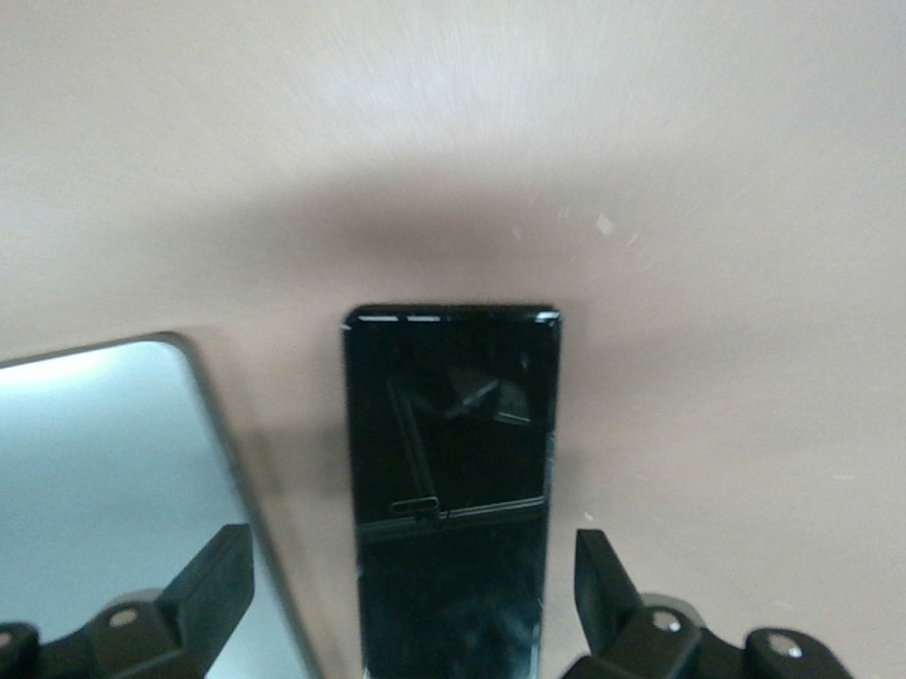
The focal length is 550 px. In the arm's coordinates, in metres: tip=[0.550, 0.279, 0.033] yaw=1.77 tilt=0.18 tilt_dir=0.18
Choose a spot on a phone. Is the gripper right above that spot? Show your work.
Phone: at (450, 385)
Where the gripper would land: (425, 487)
Error right in the picture ≈ 0.009 m
Error up in the picture ≈ 0.038 m
Picture right, in the arm's axes = (cos(yaw), sin(yaw)) = (cos(1.77), sin(1.77)) = (-0.198, 0.980)
Picture up, in the arm's axes = (-sin(yaw), cos(yaw)) = (-0.980, -0.198)
Move = error right × picture right + error up × picture up = 0.009 × (-0.198, 0.980) + 0.038 × (-0.980, -0.198) = (-0.039, 0.001) m
Target = tip + move = (0.550, 0.279) + (-0.039, 0.001) = (0.511, 0.280) m
Distance to move = √((-0.039)² + 0.001²) = 0.039 m
Lined up (within 0.02 m)? 0.039 ≥ 0.02, so no
